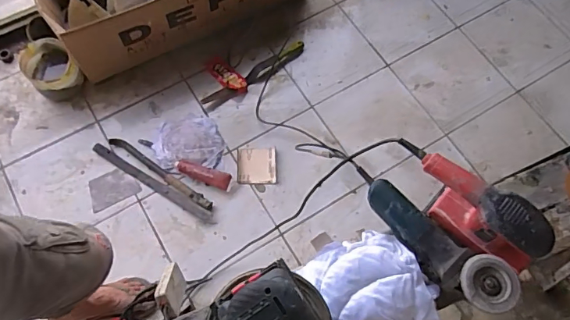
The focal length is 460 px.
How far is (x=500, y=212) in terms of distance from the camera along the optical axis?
710 millimetres

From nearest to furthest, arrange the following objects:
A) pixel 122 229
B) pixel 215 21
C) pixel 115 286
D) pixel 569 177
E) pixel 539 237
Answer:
pixel 539 237 < pixel 569 177 < pixel 115 286 < pixel 122 229 < pixel 215 21

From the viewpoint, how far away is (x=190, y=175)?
4.565 feet

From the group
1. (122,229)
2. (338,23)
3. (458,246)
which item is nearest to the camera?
(458,246)

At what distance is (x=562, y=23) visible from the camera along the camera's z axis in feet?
5.347

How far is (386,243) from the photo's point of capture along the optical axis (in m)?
0.811

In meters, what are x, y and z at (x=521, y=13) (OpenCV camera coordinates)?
(0.848, -0.526, 1.635)

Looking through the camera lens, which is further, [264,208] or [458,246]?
[264,208]

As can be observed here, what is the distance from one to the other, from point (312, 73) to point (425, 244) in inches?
35.63

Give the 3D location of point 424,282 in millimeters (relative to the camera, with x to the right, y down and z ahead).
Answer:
(241, 212, 789)

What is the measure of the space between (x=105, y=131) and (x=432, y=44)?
3.790 feet

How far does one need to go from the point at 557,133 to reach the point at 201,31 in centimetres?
121.1

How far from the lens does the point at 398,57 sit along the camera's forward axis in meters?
1.580

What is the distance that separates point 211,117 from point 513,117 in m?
0.994

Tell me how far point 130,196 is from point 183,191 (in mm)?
164

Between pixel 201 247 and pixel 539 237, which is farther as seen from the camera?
pixel 201 247

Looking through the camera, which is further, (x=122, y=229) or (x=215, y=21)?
(x=215, y=21)

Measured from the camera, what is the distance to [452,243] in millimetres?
791

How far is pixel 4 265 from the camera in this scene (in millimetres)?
600

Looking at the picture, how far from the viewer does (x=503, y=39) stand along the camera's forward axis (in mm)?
1603

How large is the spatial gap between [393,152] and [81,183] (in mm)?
974

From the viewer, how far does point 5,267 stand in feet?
1.975

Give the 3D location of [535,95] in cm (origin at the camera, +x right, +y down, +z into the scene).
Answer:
(83.9, -21.6, 152.6)
